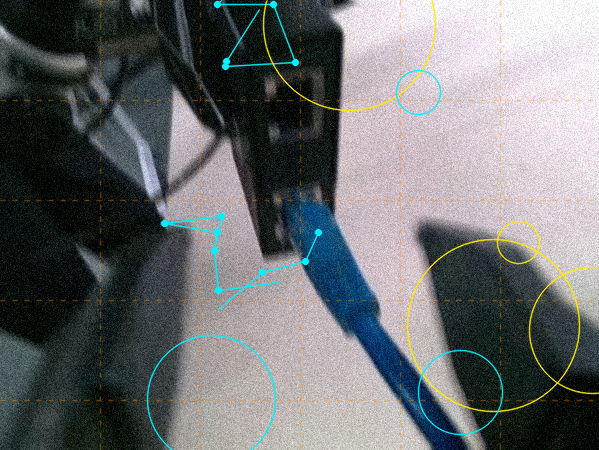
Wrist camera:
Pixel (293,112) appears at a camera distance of 4.2 inches.
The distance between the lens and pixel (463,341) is 3.4 inches.
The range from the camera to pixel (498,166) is 11.9 inches.
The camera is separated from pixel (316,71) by 4.0 inches.
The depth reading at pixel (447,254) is 3.7 inches.
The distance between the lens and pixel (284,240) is 5.2 inches.
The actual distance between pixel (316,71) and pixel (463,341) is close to 2.4 inches.
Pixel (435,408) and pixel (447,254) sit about 1.3 inches from each other.
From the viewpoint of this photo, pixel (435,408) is 2.9 inches away.
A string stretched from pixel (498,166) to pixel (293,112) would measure 9.2 inches.
